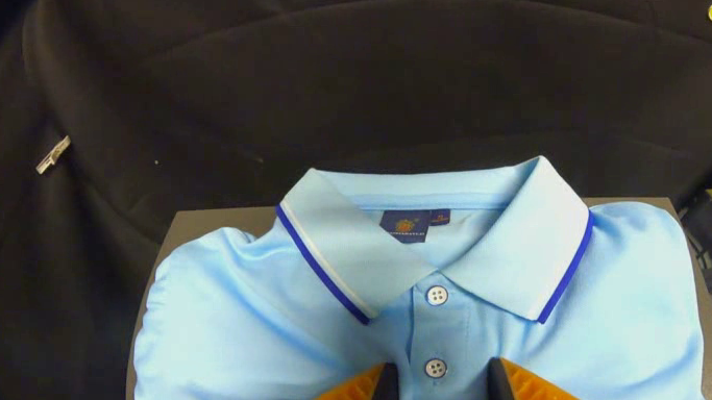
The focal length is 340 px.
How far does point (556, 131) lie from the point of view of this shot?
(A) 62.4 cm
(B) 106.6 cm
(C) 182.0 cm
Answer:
(A)
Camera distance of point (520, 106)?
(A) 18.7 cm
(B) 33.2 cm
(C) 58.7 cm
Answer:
(C)
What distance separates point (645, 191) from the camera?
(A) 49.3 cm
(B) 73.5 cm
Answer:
(B)
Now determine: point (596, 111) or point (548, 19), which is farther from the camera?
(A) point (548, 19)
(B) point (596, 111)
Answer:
(B)
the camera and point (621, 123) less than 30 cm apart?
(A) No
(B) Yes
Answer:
(A)
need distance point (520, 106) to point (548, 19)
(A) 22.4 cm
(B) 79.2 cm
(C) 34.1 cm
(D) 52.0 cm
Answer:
(A)
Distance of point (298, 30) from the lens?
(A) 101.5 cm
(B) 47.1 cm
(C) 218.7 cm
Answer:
(B)
